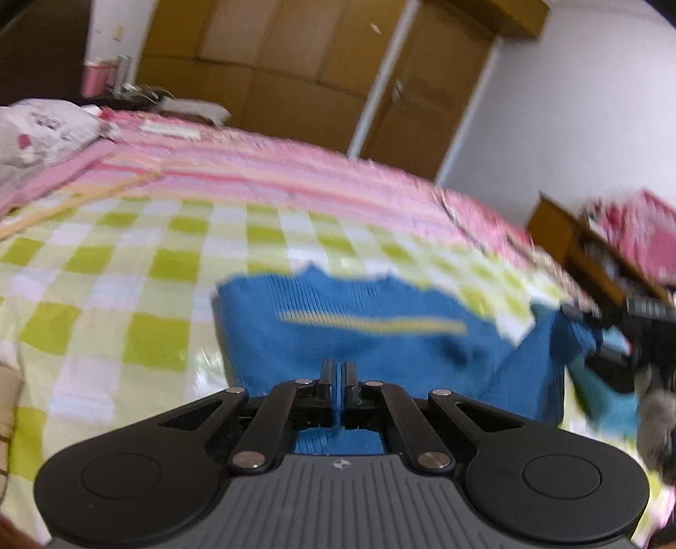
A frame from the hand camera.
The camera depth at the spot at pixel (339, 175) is 0.9 m.
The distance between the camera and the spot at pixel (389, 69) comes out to 2.3 m.
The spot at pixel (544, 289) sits 0.7 m from the camera.
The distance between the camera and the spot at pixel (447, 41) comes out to 2.1 m.
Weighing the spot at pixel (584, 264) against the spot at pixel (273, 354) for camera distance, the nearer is the spot at pixel (273, 354).
